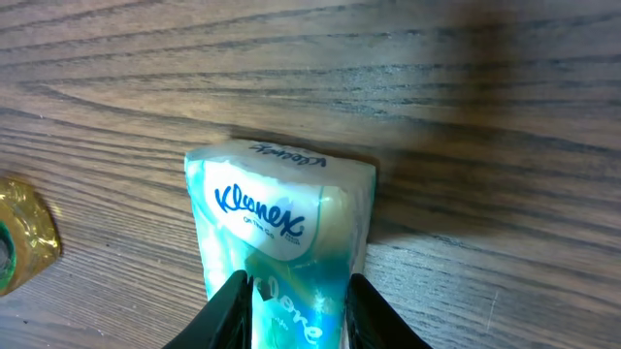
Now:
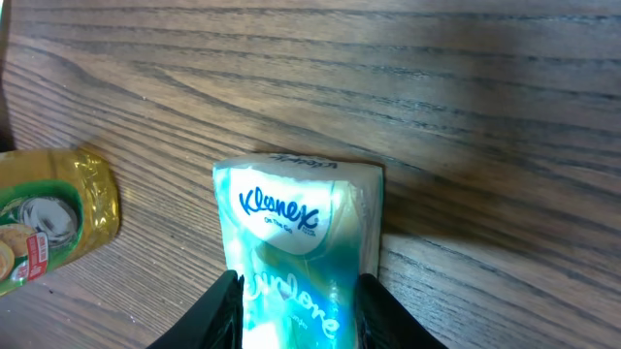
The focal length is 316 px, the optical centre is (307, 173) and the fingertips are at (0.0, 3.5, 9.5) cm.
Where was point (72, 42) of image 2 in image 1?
out of view
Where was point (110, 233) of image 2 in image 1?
[53, 254]
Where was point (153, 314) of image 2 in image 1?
[116, 323]
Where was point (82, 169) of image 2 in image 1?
[7, 198]
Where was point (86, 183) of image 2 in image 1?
[13, 211]
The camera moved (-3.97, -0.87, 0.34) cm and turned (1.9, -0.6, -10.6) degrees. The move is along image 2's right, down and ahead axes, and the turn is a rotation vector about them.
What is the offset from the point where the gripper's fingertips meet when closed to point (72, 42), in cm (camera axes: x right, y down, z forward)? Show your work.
Same point in image 1: out of view, so can't triangulate
Depth by eye ≈ 15.0 cm
Right of the camera ≈ -11.3 cm
Down from the camera ≈ -6.3 cm
From the fingertips = (right, down, depth) - fingertips = (-11.3, -6.3, 15.0) - (0.0, 3.5, 9.5) = (-11.3, -9.8, 5.5) cm
Would the fingertips close on that exact spot? no
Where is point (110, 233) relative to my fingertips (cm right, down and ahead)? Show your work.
Same point in image 1: (53, 254)
Lens distortion: small
Corrected for the turn = (53, 254) rotated by (-1.9, 0.6, 10.6) degrees = (45, 217)
Parallax in x = 45 - 110 = -65 px
Pixels from centre = 45 - 307 = -262 px
Depth = (focal length × move right - pixels from centre × move ahead) / parallax = (316 × (-3.97) - (-262) × 0.34) / (-65) = (-1254.52 - (-89.08)) / (-65) = -1165.44 / (-65) = 17.9 cm
Right of the camera ≈ -11.4 cm
Down from the camera ≈ 3.4 cm
From the fingertips = (right, down, depth) - fingertips = (-11.4, 3.4, 17.9) - (0.0, 3.5, 9.5) = (-11.4, -0.1, 8.4) cm
Would the fingertips close on that exact spot? no
